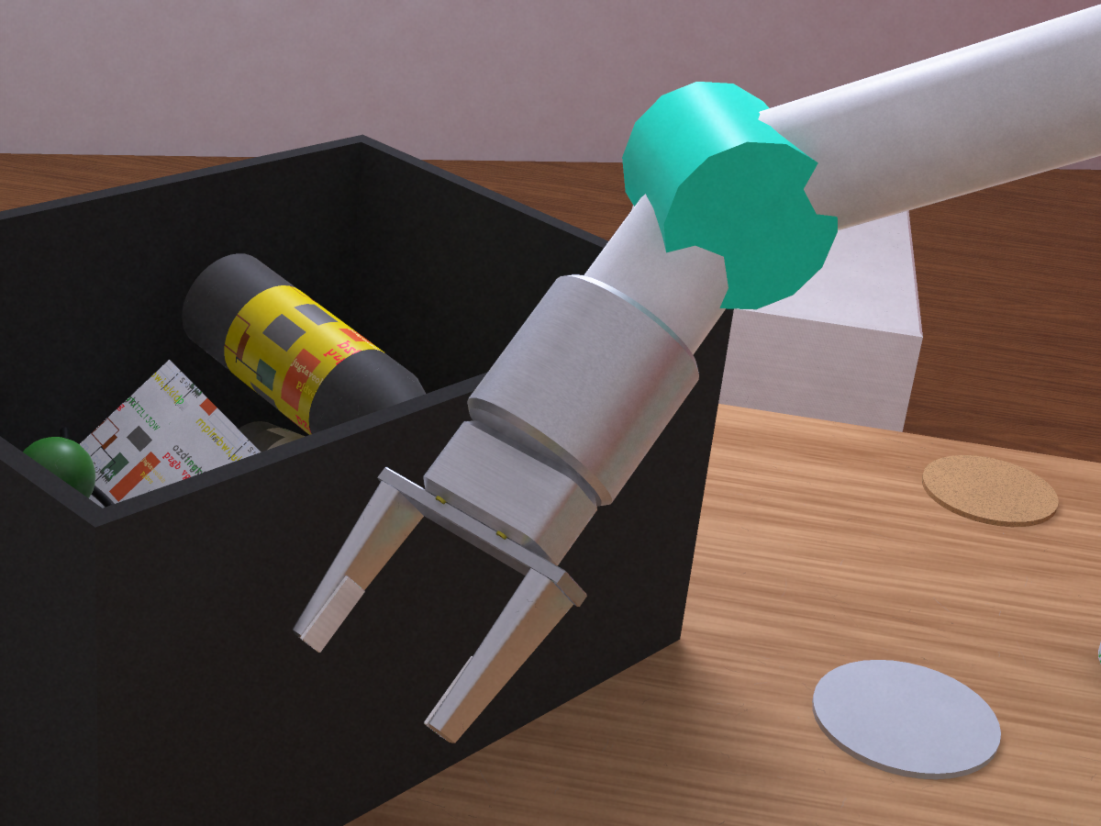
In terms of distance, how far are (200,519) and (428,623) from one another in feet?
0.572

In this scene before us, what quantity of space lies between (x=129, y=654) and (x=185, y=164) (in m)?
3.246

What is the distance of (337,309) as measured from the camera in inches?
45.80

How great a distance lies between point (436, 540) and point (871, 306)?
1.266 metres

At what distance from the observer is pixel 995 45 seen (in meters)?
0.689

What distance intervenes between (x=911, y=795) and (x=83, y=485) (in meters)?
0.457

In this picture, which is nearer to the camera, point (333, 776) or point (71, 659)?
point (71, 659)

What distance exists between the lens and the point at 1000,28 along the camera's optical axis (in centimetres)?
425.2

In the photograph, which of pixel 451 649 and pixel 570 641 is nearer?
pixel 451 649

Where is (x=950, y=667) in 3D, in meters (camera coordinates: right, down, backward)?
(0.236, 0.150, -1.063)

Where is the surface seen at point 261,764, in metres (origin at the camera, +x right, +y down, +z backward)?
(-0.131, 0.159, -0.817)

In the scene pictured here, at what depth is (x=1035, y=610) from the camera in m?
1.131

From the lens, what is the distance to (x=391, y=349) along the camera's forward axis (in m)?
1.156

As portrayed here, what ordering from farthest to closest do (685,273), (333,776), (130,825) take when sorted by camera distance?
1. (333,776)
2. (130,825)
3. (685,273)

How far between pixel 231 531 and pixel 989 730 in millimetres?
474

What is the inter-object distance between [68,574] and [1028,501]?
75.0 cm

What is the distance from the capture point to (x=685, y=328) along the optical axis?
0.714 m

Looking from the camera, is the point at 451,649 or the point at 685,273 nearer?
the point at 685,273

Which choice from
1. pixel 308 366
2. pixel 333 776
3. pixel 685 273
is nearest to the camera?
pixel 685 273

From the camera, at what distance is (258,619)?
0.778 metres

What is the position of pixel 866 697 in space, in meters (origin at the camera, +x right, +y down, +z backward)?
(0.179, 0.161, -1.020)

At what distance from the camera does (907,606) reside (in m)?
1.120

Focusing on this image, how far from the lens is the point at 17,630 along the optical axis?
757mm
